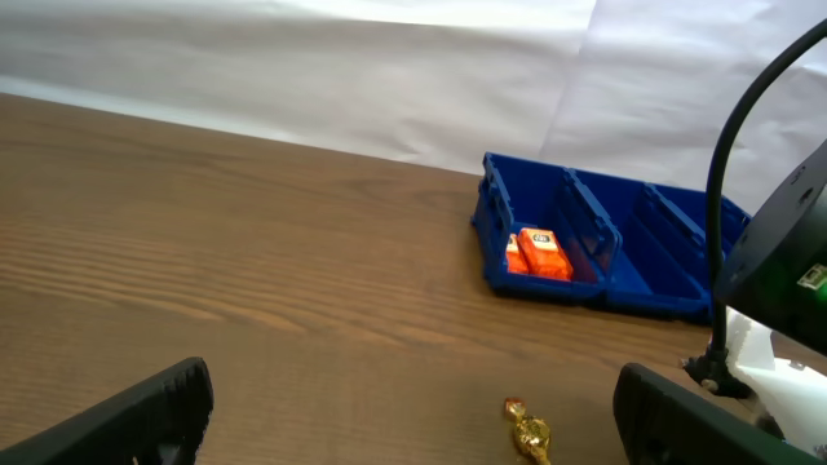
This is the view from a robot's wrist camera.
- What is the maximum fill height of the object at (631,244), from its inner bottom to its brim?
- 7.8 centimetres
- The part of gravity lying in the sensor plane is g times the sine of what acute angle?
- 58°
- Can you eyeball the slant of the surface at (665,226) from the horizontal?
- 88°
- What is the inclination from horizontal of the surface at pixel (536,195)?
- 88°
